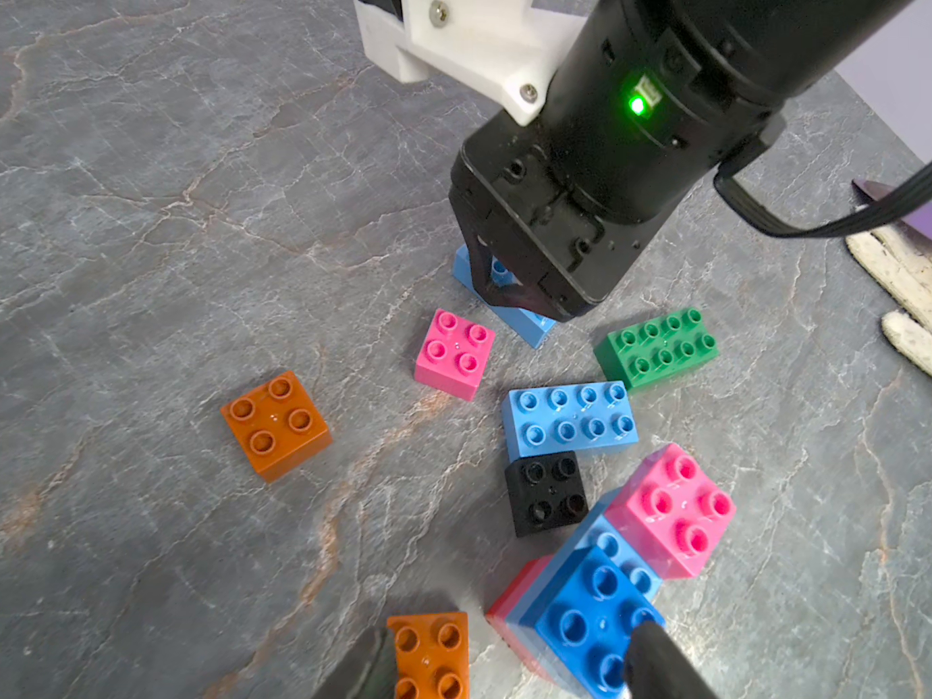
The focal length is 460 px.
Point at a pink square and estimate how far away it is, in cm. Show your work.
Location: (671, 512)
Endpoints: (636, 550), (709, 480)
Size in pixels = sqrt((709 - 636)^2 + (550 - 480)^2) = 101 px
True size: about 3.5 cm
Distance from the camera = focal length * true size / size in pixels = 460 * 3.5 / 101 = 15.9 cm
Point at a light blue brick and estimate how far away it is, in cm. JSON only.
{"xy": [528, 329], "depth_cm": 24.8}
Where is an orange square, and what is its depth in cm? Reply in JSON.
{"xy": [276, 423], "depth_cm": 19.3}
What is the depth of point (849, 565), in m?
0.259
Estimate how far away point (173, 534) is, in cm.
18.6
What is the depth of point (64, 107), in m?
0.240
